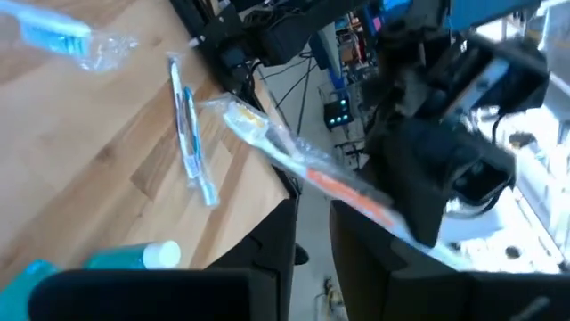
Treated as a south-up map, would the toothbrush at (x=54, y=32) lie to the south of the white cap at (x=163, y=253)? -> Yes.
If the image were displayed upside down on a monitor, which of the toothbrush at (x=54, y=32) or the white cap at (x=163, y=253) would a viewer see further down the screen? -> The toothbrush.
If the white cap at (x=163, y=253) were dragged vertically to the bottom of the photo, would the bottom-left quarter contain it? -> Yes.
